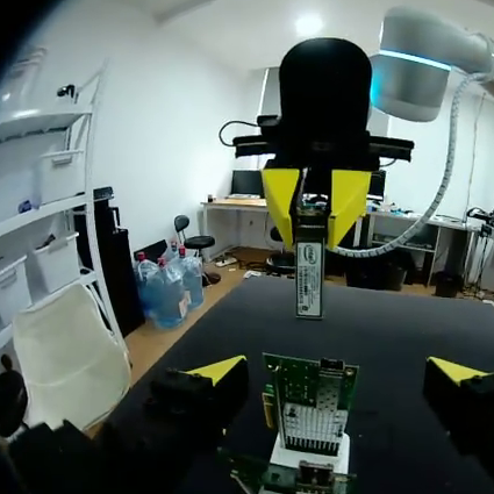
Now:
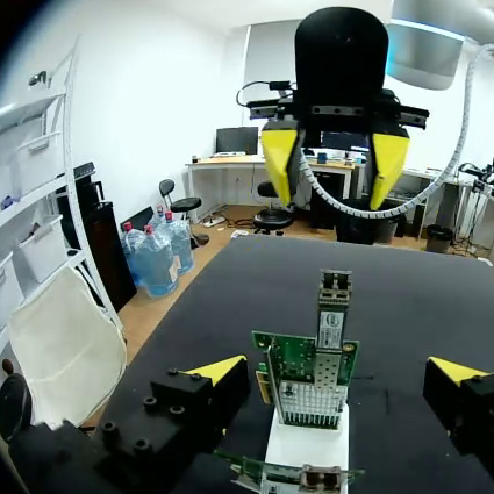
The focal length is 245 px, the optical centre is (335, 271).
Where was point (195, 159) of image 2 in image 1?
[211, 199]
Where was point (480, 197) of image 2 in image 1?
[488, 241]
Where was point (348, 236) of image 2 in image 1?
[358, 282]
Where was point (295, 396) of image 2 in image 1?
[298, 419]
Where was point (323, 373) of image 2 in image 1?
[325, 395]
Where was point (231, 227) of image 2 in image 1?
[243, 268]
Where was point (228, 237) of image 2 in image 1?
[240, 277]
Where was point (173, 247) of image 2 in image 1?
[185, 282]
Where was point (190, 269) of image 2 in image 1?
[200, 305]
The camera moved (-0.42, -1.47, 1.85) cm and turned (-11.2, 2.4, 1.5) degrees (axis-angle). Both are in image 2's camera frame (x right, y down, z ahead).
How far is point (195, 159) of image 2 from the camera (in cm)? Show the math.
Match in image 1: (211, 199)
Lens distortion: too large to triangulate
Depth ≈ 215.6 cm
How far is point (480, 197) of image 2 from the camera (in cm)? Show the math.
Match in image 1: (488, 241)
Lens distortion: too large to triangulate
Depth ≈ 202.9 cm
